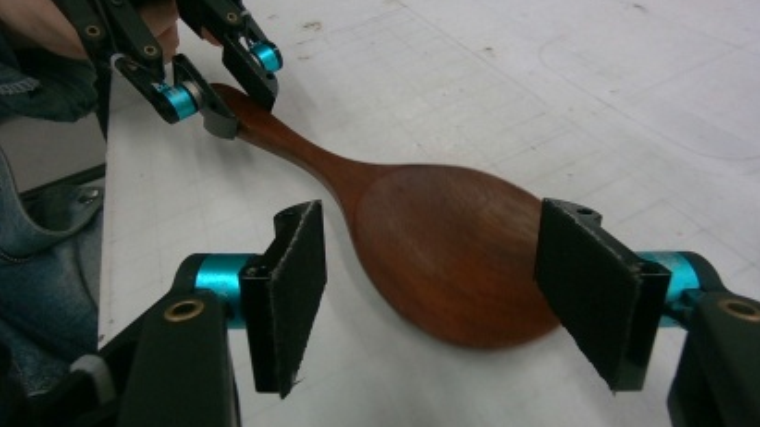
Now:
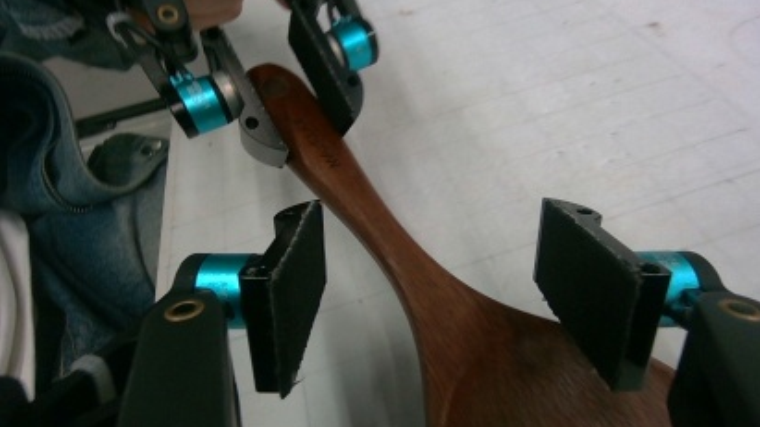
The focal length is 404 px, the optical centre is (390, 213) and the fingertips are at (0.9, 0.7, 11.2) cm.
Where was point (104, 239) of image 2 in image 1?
[48, 281]
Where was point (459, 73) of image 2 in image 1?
[345, 98]
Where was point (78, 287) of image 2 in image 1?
[24, 327]
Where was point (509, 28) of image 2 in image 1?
[384, 62]
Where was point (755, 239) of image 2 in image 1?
[547, 182]
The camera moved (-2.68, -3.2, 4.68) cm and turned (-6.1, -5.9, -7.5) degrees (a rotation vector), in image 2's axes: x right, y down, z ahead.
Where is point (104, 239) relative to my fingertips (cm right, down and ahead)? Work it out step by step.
In image 1: (48, 281)
Lens distortion: small
With the camera's turn undone = (48, 281) rotated by (6.1, 5.9, 7.5) degrees = (113, 195)
Parallax in y = 195 - 239 = -44 px
Pixels from centre = 195 - 213 = -18 px
Depth = (focal length * move down - pixels from centre * move ahead) / parallax = (404 * (-3.2) - (-18) * 4.68) / (-44) = (-1292.8 - (-84.24)) / (-44) = -1208.56 / (-44) = 27.5 cm
Right of the camera ~ -19.7 cm
Down from the camera ~ 1.8 cm
From the fingertips = (right, down, depth) - fingertips = (-19.7, 1.8, 27.5) - (0.9, 0.7, 11.2) = (-20.6, 1.1, 16.3) cm
Is that point where the fingertips would close? no
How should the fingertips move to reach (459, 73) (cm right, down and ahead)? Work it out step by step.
In image 1: (345, 98)
Lens distortion: small
With the camera's turn undone = (345, 98) rotated by (6.1, 5.9, 7.5) degrees = (405, 48)
Parallax in x = 405 - 459 = -54 px
Pixels from centre = 405 - 390 = 15 px
Depth = (focal length * move right - pixels from centre * move ahead) / parallax = (404 * (-2.68) - 15 * 4.68) / (-54) = (-1082.72 - 70.2) / (-54) = -1152.92 / (-54) = 21.4 cm
Right of the camera = (x - centre x) * depth / focal length = (459 - 390) * 21.4 / 404 = 3.7 cm
Down from the camera = (y - centre y) * depth / focal length = (73 - 213) * 21.4 / 404 = -7.4 cm
From the fingertips = (right, down, depth) - fingertips = (3.7, -7.4, 21.4) - (0.9, 0.7, 11.2) = (2.8, -8.1, 10.2) cm
Is that point where the fingertips would close? no
